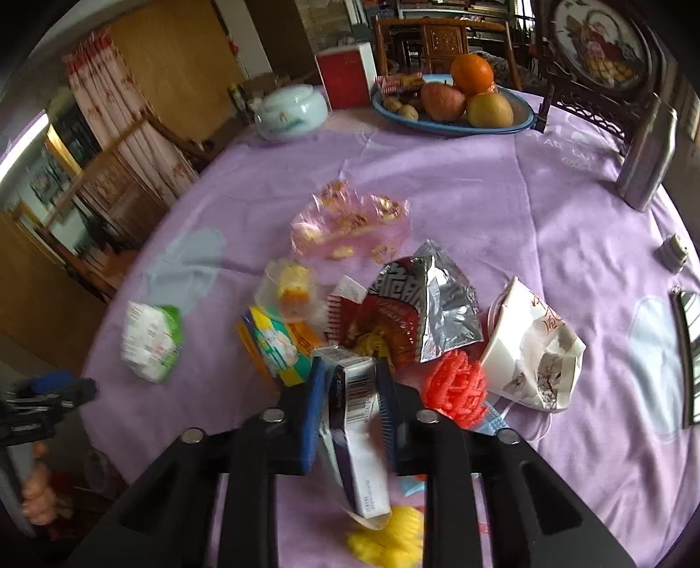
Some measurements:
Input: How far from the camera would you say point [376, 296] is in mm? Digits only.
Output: 174
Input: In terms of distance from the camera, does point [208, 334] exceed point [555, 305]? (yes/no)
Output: Yes
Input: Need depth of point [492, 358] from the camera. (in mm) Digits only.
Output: 142
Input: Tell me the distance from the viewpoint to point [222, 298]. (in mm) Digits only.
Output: 269
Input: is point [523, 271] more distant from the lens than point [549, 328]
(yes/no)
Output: Yes
